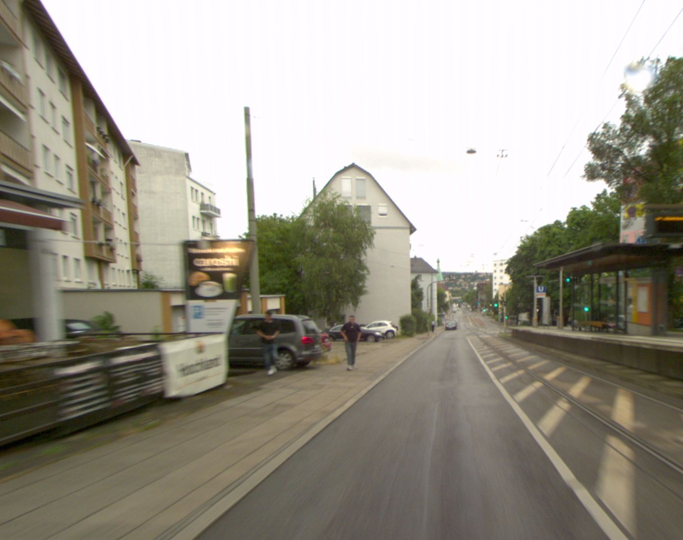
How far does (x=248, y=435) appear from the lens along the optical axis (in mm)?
6973

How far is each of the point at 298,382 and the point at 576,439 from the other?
287 inches

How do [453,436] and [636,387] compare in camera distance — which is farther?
[636,387]

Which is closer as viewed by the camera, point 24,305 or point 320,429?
point 320,429

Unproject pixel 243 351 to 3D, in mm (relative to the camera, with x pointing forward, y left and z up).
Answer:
(14038, 2686, -2442)

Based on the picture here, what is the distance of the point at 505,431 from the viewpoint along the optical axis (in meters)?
7.95

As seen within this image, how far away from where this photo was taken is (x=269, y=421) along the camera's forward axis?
7.85 metres

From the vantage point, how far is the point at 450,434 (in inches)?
319

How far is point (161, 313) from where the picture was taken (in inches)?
699

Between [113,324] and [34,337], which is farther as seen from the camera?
[113,324]

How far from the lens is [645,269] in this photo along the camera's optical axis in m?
11.6

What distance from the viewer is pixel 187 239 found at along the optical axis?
61.9 m

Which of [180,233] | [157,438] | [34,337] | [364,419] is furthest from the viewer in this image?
[180,233]

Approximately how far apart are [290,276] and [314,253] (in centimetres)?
314

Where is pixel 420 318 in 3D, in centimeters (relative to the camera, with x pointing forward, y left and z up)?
(4988, -921, -534)

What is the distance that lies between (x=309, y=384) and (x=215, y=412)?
378 centimetres

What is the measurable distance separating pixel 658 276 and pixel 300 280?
1475 inches

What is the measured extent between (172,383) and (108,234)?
3587 centimetres

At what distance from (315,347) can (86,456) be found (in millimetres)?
8458

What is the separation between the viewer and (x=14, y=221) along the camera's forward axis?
863cm

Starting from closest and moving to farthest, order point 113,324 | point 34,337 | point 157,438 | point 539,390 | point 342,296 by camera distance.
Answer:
point 157,438 → point 34,337 → point 539,390 → point 113,324 → point 342,296

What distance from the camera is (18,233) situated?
28.0 ft

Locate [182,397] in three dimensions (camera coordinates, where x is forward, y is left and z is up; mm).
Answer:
(8361, 2593, -2227)
